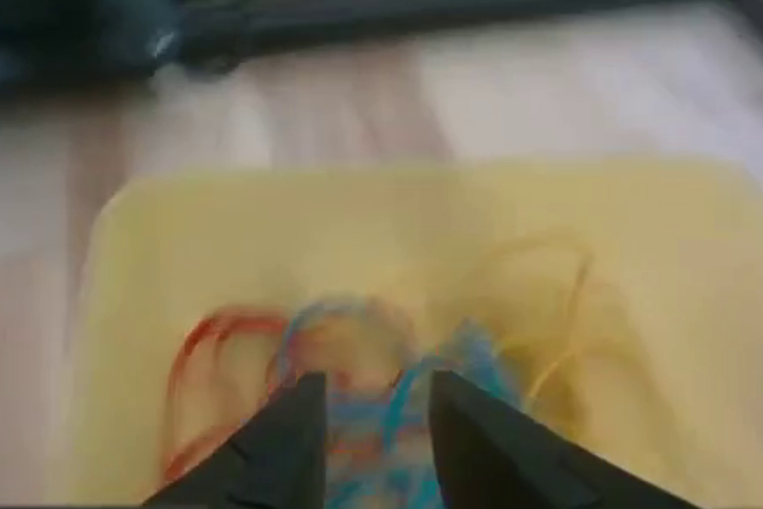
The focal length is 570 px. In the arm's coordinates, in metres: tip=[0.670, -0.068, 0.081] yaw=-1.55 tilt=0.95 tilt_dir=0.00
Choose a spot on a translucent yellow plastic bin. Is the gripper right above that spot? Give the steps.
Translucent yellow plastic bin: pixel (755, 434)
Spot straight below the gripper: (351, 501)
Error right in the image ≈ 0.137 m
Error up in the image ≈ 0.022 m
Image right, in the arm's axes = (cos(yaw), sin(yaw)) = (cos(-1.55), sin(-1.55)) = (0.021, -1.000)
Image up, in the arm's axes = (-sin(yaw), cos(yaw)) = (1.000, 0.021)
Move = error right × image right + error up × image up = 0.137 × (0.021, -1.000) + 0.022 × (1.000, 0.021) = (0.025, -0.137) m
New position = tip + move = (0.670, -0.068) + (0.025, -0.137) = (0.695, -0.205) m
Length of the move = √(0.025² + (-0.137)²) = 0.139 m
Lined up (within 0.02 m)? 0.139 ≥ 0.02, so no
